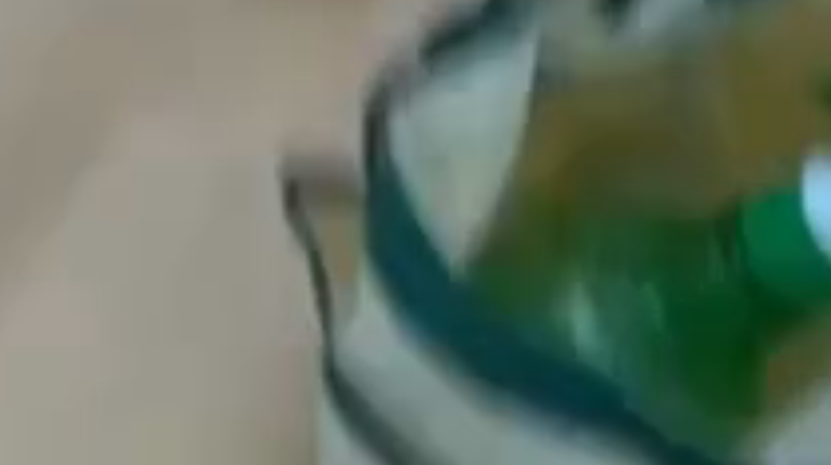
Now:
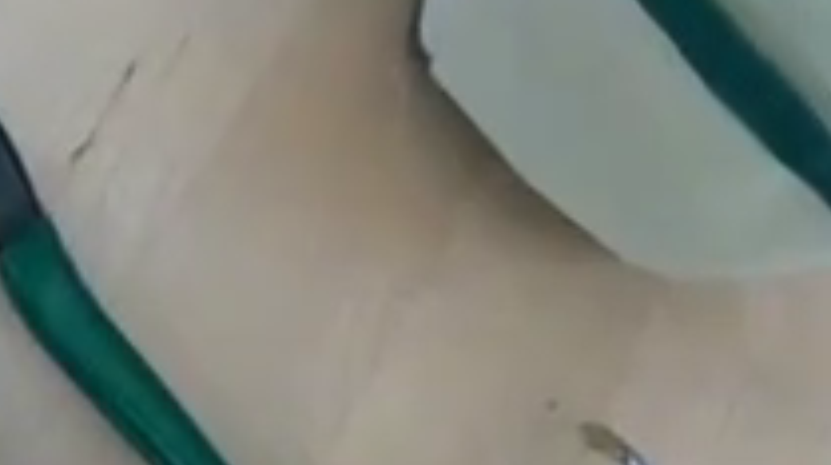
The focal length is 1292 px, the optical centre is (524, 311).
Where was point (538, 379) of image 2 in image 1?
out of view
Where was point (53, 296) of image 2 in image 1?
out of view
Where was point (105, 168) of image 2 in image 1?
out of view
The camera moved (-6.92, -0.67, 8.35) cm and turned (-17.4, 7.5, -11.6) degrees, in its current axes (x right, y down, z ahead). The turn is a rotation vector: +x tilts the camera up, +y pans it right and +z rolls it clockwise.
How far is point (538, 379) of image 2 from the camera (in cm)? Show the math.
Match in image 1: out of view, so can't triangulate
Depth: about 26.0 cm
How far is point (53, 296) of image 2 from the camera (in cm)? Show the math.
Match in image 1: out of view, so can't triangulate
Depth: about 21.2 cm
